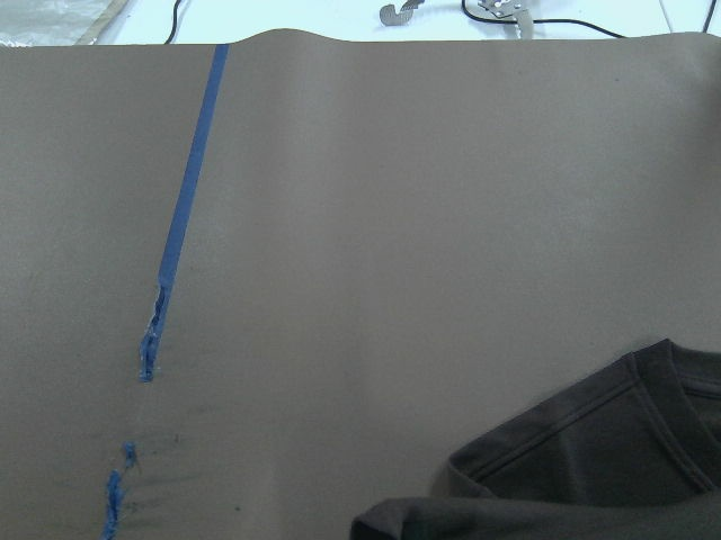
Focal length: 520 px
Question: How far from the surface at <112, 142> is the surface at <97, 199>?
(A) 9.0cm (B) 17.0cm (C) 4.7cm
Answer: C

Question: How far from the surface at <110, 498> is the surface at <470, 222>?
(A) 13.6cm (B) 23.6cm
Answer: B

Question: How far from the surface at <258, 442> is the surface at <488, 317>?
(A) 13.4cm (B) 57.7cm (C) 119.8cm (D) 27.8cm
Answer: A

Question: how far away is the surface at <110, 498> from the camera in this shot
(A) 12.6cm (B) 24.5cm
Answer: B

